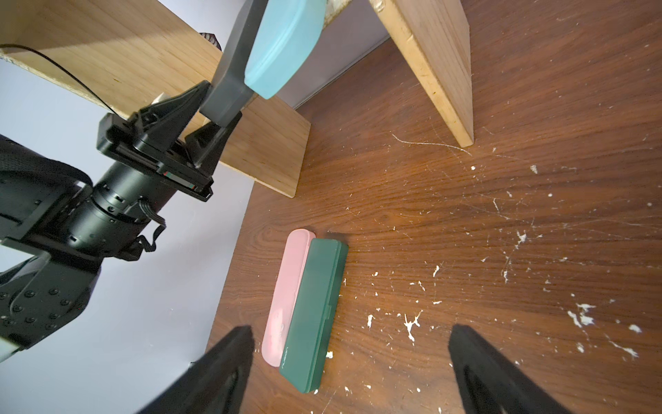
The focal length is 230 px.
camera to point (219,209) distance pls
Use inches. Tell me briefly. 28.4 inches from the camera.
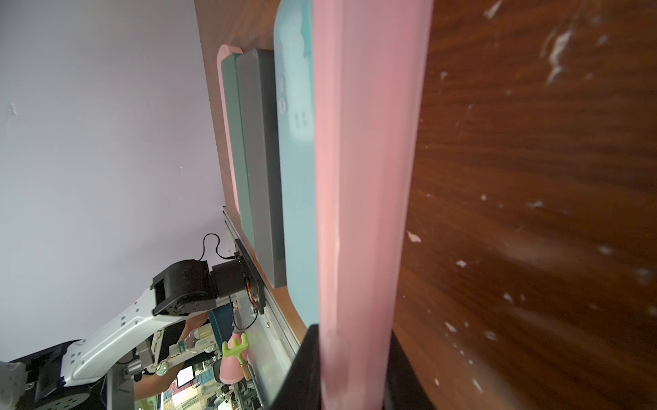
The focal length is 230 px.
camera to point (544,387) distance pls
Use inches. Tell me briefly. 2.8 inches from the camera.
